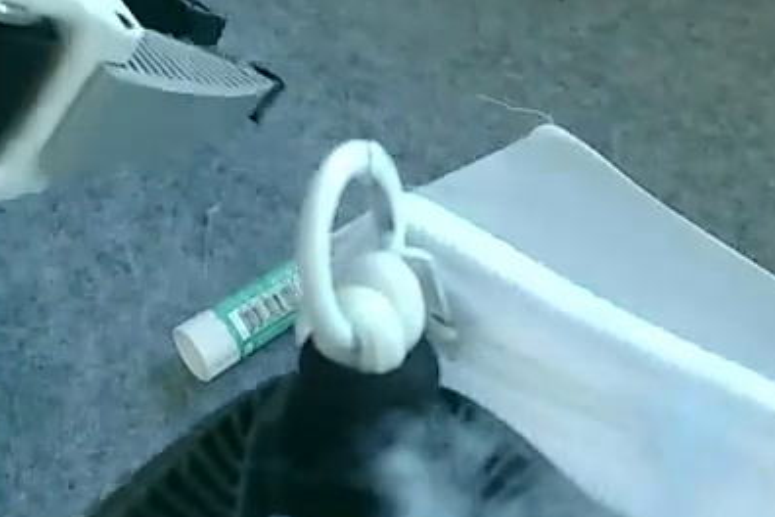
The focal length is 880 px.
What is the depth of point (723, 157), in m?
0.386
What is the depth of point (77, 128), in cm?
16.7
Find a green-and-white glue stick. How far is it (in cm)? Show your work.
Position in the image: (227, 331)
Edges: (230, 297), (259, 345)
Apparent size = √((259 - 230)² + (345 - 297)²) = 56 px
True size ≈ 1.9 cm
Distance from the camera = focal length · true size / apparent size = 880 · 1.9 / 56 = 29.9 cm
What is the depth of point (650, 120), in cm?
40.3
